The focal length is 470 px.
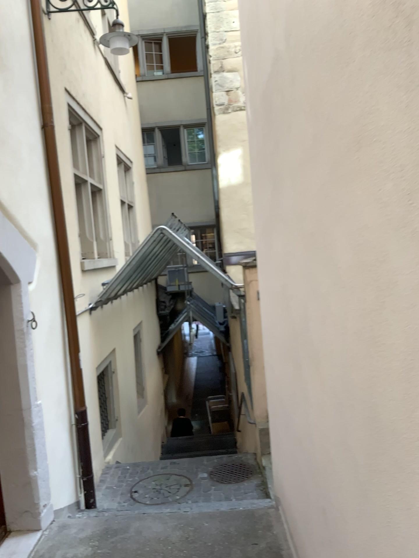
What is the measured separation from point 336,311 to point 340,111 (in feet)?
2.05

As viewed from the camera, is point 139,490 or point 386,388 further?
point 139,490

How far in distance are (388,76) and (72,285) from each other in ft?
12.5

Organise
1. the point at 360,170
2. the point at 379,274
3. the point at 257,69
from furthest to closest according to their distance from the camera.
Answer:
1. the point at 257,69
2. the point at 360,170
3. the point at 379,274

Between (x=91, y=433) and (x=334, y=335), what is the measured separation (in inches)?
143

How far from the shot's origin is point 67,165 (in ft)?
14.6

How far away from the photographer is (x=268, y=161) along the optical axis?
108 inches

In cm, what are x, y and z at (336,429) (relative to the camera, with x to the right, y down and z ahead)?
(45, 54, 166)

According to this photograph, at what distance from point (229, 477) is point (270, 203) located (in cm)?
307

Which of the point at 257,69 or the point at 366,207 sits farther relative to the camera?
the point at 257,69

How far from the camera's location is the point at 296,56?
1.79 m

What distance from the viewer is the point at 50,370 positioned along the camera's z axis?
153 inches

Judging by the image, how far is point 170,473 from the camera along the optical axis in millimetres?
4973

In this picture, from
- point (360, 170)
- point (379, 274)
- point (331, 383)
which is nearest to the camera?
point (379, 274)

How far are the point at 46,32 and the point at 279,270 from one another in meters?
3.17

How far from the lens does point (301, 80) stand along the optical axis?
5.76 ft

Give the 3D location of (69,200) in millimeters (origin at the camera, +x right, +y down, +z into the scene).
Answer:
(-1331, -728, 4438)

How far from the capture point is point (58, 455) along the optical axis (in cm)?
378

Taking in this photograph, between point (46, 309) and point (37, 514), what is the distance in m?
1.56

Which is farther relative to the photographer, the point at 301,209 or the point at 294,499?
the point at 294,499

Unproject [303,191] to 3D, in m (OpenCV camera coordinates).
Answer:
(0.37, -0.35, 1.89)

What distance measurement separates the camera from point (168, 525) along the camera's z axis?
3.41 metres

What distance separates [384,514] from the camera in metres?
1.23
